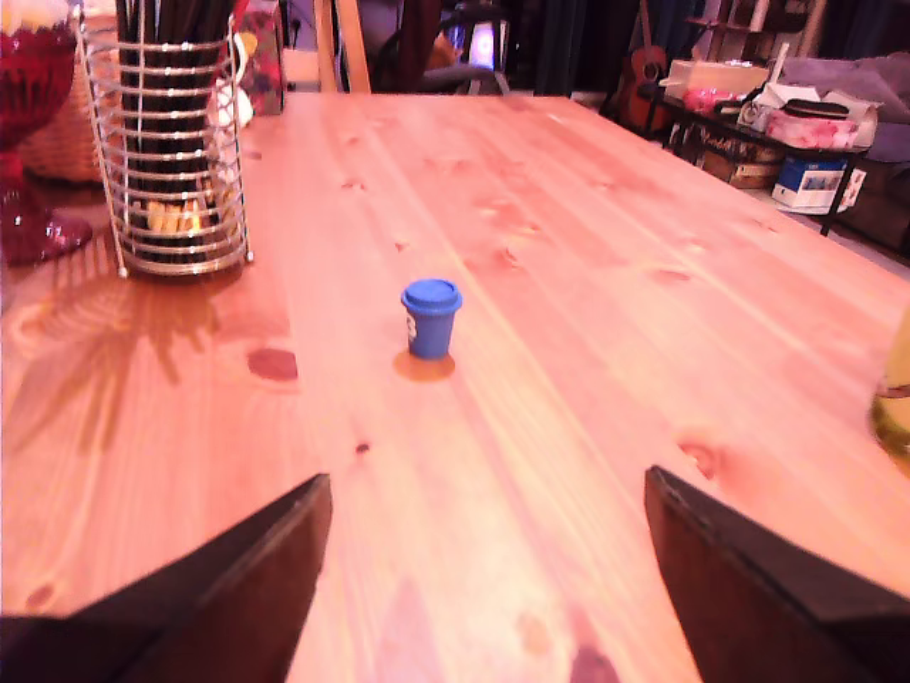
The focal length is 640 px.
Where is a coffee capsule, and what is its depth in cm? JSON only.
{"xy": [430, 316], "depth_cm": 36.9}
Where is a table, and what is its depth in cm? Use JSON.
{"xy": [597, 286], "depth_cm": 49.5}
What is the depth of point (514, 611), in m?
0.249
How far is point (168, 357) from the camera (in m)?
0.373
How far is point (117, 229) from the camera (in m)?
0.433
